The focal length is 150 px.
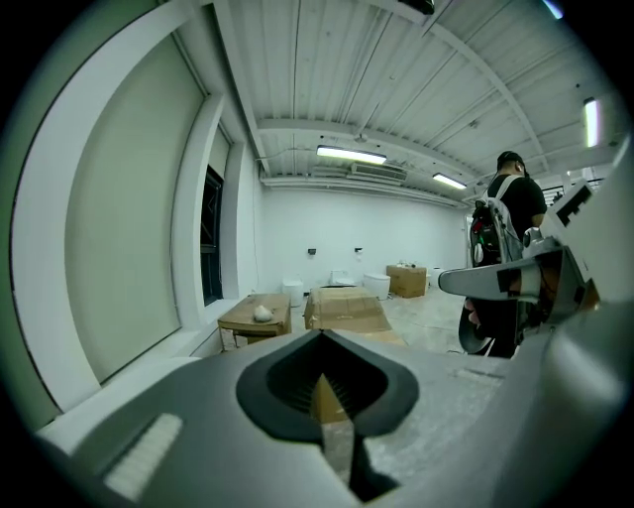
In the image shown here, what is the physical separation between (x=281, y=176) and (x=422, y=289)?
3.974 meters

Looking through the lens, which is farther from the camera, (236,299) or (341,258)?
(341,258)

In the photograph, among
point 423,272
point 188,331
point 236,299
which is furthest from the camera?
point 423,272

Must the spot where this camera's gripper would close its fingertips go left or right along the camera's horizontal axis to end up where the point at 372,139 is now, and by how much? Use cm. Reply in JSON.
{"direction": "right", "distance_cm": 75.8}

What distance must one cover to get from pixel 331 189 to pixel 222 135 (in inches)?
92.98

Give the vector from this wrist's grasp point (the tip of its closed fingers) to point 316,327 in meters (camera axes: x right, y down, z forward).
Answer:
(-0.026, 0.414, 0.806)

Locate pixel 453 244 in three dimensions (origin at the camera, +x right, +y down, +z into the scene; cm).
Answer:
(422.3, -35.6, 379.7)

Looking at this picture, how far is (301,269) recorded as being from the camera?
3.169m

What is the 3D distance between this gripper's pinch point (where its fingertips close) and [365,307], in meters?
1.046

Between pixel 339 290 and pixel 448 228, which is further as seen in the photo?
pixel 448 228

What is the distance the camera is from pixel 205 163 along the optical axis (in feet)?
3.010

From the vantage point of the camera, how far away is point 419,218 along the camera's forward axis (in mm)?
3590

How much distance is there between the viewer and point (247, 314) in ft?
3.324

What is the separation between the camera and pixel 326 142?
2134mm

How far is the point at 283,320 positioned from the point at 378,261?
2.997 meters

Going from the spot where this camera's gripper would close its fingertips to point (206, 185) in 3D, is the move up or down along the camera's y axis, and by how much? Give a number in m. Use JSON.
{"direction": "up", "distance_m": 0.865}

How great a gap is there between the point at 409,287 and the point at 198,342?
336.1cm

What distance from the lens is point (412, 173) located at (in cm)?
277.0

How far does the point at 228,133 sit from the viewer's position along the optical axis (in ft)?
4.705

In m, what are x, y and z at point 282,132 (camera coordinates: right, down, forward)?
(-0.493, -1.671, 1.663)

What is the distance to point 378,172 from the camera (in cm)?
265.2

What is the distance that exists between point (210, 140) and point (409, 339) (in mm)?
2767

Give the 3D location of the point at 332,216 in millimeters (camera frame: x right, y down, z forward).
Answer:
(292, -870, 3267)

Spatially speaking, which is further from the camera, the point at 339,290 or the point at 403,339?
the point at 403,339

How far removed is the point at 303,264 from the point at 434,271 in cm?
347.1

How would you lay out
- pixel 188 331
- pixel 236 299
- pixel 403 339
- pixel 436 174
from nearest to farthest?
pixel 188 331, pixel 403 339, pixel 236 299, pixel 436 174

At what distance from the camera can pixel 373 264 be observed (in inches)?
133.92
